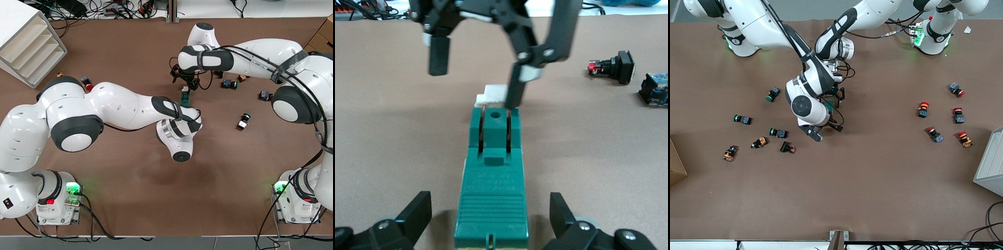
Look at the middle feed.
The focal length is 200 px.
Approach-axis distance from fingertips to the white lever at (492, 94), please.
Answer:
approx. 3.9 centimetres
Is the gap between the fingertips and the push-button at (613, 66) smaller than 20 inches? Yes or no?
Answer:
yes
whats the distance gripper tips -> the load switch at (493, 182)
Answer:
approx. 3.4 centimetres
